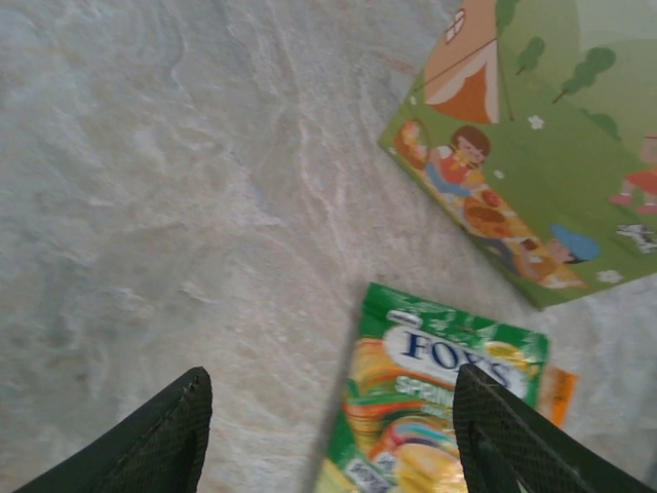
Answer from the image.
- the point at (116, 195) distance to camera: 28.1 centimeters
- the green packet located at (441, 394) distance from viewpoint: 25.2 centimeters
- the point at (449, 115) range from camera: 28.4 centimeters
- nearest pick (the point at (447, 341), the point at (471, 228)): the point at (447, 341)
